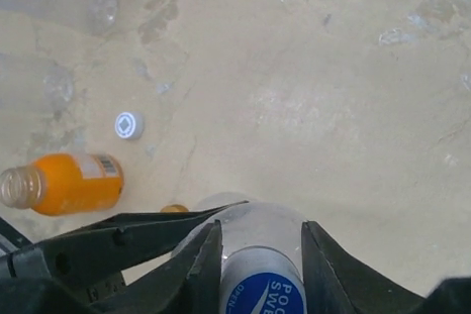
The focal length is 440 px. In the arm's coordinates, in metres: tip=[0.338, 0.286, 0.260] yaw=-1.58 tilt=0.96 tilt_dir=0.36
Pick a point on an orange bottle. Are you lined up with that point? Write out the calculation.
Orange bottle: pixel (64, 184)
Going straight down, the gripper lands at: (261, 236)
Gap right in the picture: about -0.298 m
Gap up in the picture: about 0.019 m
Picture right, in the arm's axes = (cos(yaw), sin(yaw)) = (cos(-1.58), sin(-1.58)) = (-0.009, -1.000)
Picture up, in the arm's axes = (-sin(yaw), cos(yaw)) = (1.000, -0.009)
Move = gap right * picture right + gap up * picture up = -0.298 * (-0.009, -1.000) + 0.019 * (1.000, -0.009) = (0.022, 0.298) m
New position = tip + move = (0.338, 0.286) + (0.022, 0.298) = (0.360, 0.584) m
Distance to move = sqrt(0.022^2 + 0.298^2) = 0.299 m
Lined up (within 0.02 m)? 0.299 >= 0.02, so no
